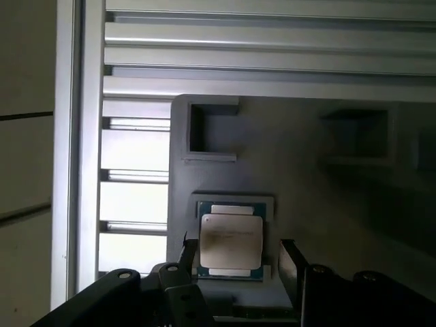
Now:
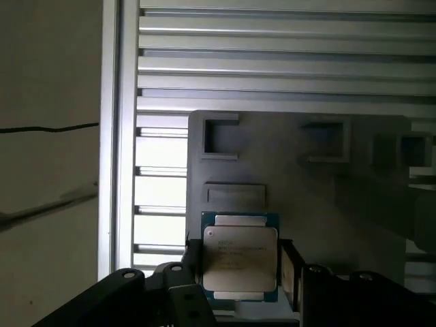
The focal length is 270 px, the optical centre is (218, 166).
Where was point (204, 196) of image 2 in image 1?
[190, 210]
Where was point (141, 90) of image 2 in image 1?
[110, 67]
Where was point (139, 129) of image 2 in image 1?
[108, 119]
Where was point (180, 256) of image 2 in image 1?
hidden
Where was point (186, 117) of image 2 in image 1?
[168, 104]
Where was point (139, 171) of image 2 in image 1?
[108, 175]
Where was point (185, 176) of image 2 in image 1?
[167, 182]
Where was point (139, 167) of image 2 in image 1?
[107, 171]
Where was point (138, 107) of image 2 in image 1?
[106, 91]
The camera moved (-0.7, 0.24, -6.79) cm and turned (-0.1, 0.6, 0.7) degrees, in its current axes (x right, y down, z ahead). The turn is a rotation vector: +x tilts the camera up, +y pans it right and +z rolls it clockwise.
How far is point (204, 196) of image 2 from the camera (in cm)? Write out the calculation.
In image 1: (190, 210)
Lens distortion: small
With the camera's turn undone = (190, 210) rotated by (0.1, -0.6, -0.7) degrees = (188, 210)
Shift in x = 188 - 204 = -16 px
Pixels from centre = 188 - 218 = -30 px
Depth = (focal length * move right - pixels from centre * move ahead) / shift = (270 * (-0.7) - (-30) * (-6.79)) / (-16) = (-189 - 203.7) / (-16) = -392.7 / (-16) = 24.5 cm
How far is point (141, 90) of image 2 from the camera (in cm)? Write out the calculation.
In image 1: (110, 67)
Lens distortion: small
With the camera's turn undone = (110, 67) rotated by (0.1, -0.6, -0.7) degrees = (105, 67)
Shift in x = 105 - 141 = -36 px
Pixels from centre = 105 - 218 = -113 px
Depth = (focal length * move right - pixels from centre * move ahead) / shift = (270 * (-0.7) - (-113) * (-6.79)) / (-36) = (-189 - 767.27) / (-36) = -956.27 / (-36) = 26.6 cm
